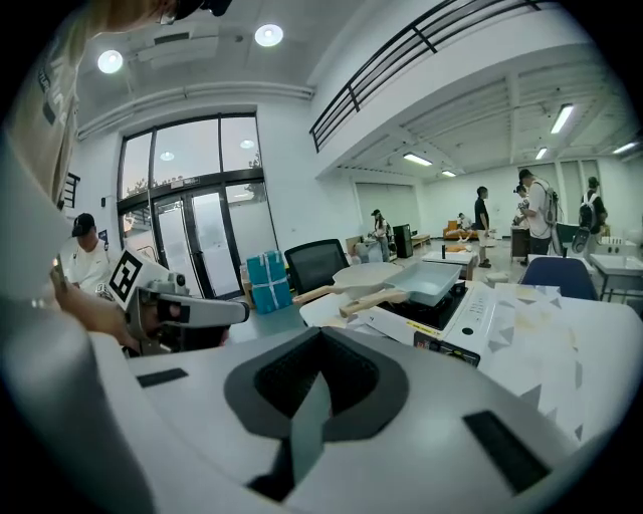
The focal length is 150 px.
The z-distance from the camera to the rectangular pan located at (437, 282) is 1.2 feet.
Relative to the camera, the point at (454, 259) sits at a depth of 4.5 feet.
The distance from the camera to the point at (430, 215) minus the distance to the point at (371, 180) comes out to 3.0 feet.
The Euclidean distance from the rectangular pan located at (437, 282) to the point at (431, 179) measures 20.4 feet.
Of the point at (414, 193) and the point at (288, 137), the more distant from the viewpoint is the point at (414, 193).
